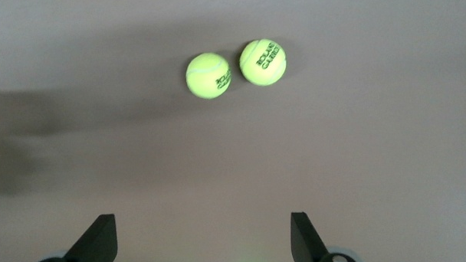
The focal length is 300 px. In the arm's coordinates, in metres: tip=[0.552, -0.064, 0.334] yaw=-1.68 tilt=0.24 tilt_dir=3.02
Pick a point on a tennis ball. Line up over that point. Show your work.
Tennis ball: at (208, 75)
Where the gripper would land: (214, 82)
Error right in the image: about -0.008 m
Error up in the image: about 0.011 m
Image right, in the arm's axes = (cos(yaw), sin(yaw)) = (cos(-1.68), sin(-1.68)) = (-0.109, -0.994)
Image up, in the arm's axes = (-sin(yaw), cos(yaw)) = (0.994, -0.109)
Move = error right * image right + error up * image up = -0.008 * (-0.109, -0.994) + 0.011 * (0.994, -0.109) = (0.012, 0.007) m
Goal = tip + move = (0.552, -0.064) + (0.012, 0.007) = (0.564, -0.057) m
Distance to move = sqrt(0.012^2 + 0.007^2) = 0.014 m
Already lined up (within 0.02 m)? 0.014 < 0.02, so yes
